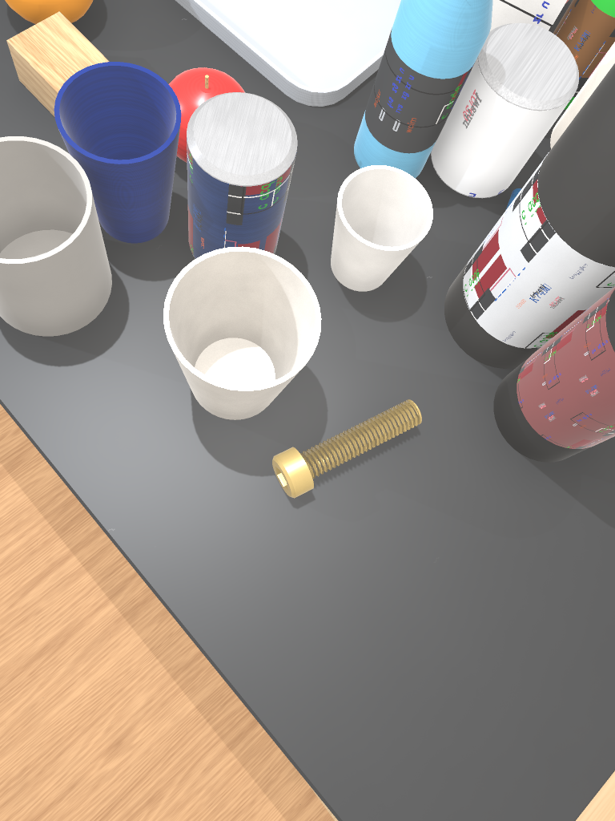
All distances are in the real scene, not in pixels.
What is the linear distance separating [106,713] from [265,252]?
1111 millimetres

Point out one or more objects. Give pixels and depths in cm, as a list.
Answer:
- bolt (342, 447): 46.3 cm
- can (238, 172): 40.0 cm

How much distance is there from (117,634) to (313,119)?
3.423 ft

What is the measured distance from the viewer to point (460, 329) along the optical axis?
0.512 metres

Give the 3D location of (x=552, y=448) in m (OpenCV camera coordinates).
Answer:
(0.169, 0.026, 0.477)

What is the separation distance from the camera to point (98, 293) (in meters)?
0.468

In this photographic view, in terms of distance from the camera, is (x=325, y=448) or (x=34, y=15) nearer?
(x=325, y=448)

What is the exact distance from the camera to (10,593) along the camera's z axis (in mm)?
1287

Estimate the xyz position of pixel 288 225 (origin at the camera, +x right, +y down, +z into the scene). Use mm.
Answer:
(-15, -143, 535)

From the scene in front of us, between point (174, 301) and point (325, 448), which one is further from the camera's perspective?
point (325, 448)

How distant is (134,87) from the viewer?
0.442 meters

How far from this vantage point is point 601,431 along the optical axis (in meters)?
0.431

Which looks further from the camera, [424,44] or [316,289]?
[316,289]

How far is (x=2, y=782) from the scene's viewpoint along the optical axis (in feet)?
3.922

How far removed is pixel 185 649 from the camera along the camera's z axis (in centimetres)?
130.4

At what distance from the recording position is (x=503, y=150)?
0.509 m

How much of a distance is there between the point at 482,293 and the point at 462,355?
0.068 m

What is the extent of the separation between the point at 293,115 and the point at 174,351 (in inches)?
11.19
